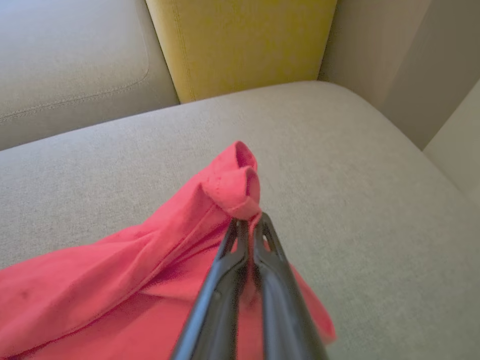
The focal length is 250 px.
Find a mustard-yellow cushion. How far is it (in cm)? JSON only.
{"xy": [243, 42], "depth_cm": 41.3}
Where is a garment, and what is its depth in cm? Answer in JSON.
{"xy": [92, 301], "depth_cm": 16.1}
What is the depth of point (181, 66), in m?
0.44
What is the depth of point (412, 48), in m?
0.36
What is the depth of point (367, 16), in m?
0.40
